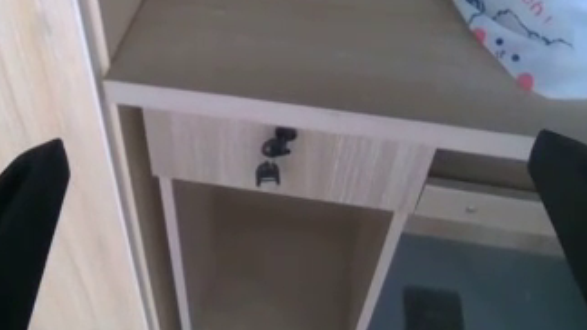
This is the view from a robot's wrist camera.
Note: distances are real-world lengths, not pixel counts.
Operator: how far the point at [346, 243] from the point at [279, 55]
Tell me briefly.
Robot: ~53.2 cm
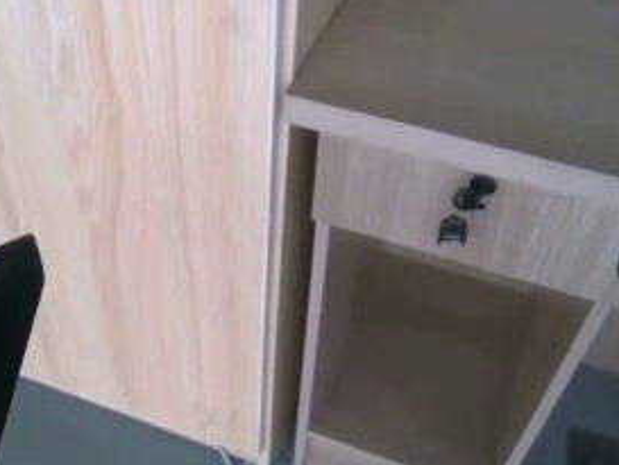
Operator: how far the point at [289, 293] from the point at [522, 368]
Tell me briefly.
Robot: ~34.6 cm
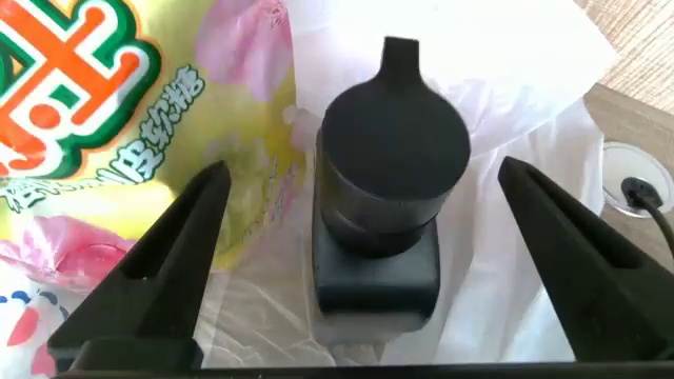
Operator: how far the point at [488, 263] from the point at [452, 208]
Tell me briefly.
Robot: ~3.4 cm
